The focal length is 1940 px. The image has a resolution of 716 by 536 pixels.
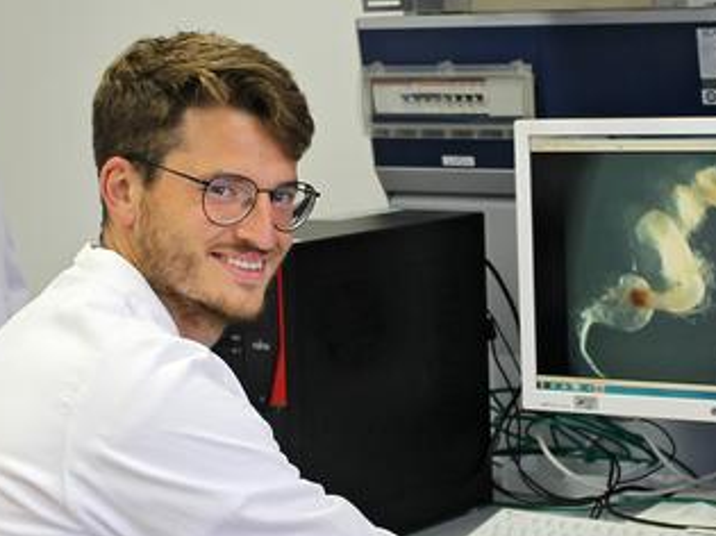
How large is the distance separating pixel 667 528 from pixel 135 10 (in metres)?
1.54

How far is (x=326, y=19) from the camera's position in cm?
311

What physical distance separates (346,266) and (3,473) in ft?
2.45

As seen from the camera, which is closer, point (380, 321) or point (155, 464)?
point (155, 464)

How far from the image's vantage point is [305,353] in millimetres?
2189

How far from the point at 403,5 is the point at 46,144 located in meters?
0.94

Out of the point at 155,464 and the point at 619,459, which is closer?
the point at 155,464

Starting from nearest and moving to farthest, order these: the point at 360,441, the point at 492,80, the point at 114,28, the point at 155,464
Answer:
the point at 155,464
the point at 360,441
the point at 492,80
the point at 114,28

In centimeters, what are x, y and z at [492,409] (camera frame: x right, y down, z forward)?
(18, 19, 262)

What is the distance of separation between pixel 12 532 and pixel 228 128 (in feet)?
1.28

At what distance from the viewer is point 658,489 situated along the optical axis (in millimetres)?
2464

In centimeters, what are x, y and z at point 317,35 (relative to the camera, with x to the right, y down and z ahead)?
(-7, -37, 312)

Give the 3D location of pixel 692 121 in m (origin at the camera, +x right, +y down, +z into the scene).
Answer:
(0.39, -0.17, 2.25)

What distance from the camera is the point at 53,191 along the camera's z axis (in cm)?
351

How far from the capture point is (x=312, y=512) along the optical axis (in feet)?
5.29

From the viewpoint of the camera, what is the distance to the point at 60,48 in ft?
11.3

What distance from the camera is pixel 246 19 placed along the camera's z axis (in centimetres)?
320

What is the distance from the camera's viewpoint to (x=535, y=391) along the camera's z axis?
7.83 ft

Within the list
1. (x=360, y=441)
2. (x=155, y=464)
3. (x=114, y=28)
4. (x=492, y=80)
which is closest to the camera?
(x=155, y=464)

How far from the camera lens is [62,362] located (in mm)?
1588

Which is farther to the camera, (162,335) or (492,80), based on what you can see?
(492,80)

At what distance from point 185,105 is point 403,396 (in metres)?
0.74

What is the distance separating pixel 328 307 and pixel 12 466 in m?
0.71
